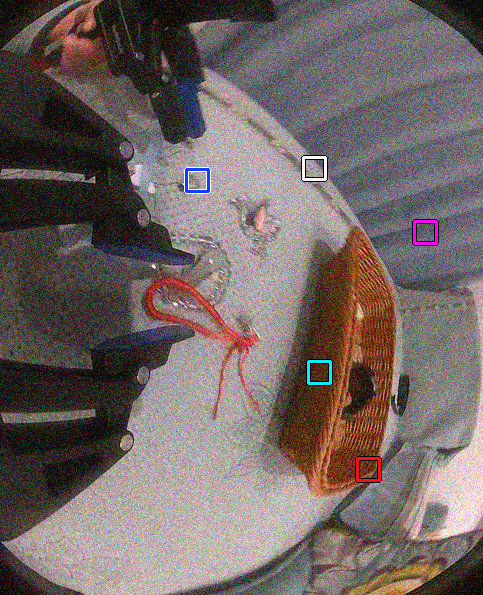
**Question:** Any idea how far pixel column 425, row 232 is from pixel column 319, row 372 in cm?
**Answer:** Around 80.2 cm, point to point.

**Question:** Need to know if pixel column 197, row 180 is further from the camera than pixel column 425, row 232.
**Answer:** Nope

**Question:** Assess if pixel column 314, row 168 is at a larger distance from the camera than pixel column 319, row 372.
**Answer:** Yep

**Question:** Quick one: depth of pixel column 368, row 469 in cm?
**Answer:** Its depth is about 19.6 cm.

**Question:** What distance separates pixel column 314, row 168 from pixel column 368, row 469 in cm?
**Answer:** That's roughly 52.2 cm.

